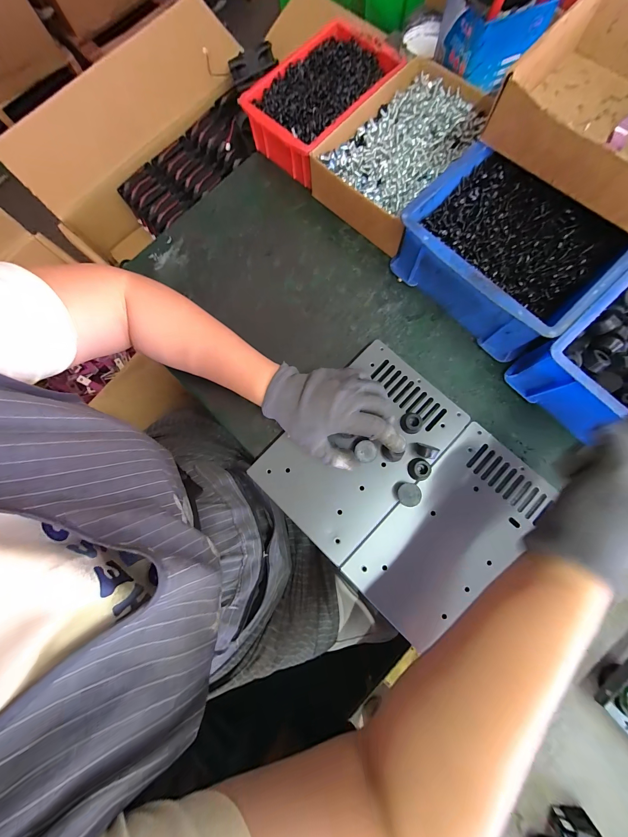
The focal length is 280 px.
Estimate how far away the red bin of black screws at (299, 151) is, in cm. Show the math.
Edge pixels: (361, 30), (266, 158)
Physical size ≈ 22.8 cm
Apparent size = √((361 − 266)² + (158 − 30)²) = 159 px
Depth = focal length × physical size / apparent size = 280 × 22.8 / 159 = 40.2 cm
